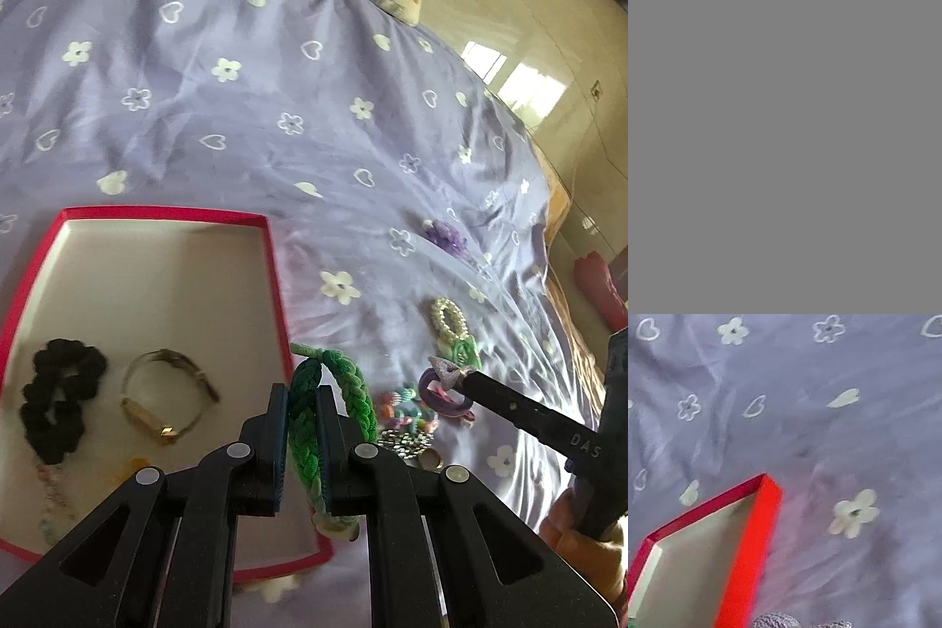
1. I'm checking: the point at (697, 344) further than 0.2 metres from the camera? Yes or no?
Yes
2. Hey, which is nearer the camera, the tray near (745, 574) or the point at (927, 526)? Tell me briefly.
That would be the point at (927, 526).
3. How far is the lilac flowered bedspread near (870, 352) from me, looking through this camera? Tell me briefly.
Approximately 0.411 metres.
4. Tell me the distance between the camera and the point at (705, 546). Tell me briefly.
Roughly 0.370 metres.
5. How far into the scene is the point at (743, 434), counting from the camera? Tell me briefly.
It's about 0.459 metres away.
6. Estimate how far the lilac flowered bedspread near (870, 352) lies from the tray near (745, 574) in the physical scene. Tell me briefly.
Around 0.292 metres.
7. Is the point at (771, 571) more distant from the camera than 0.2 metres? Yes or no?
Yes
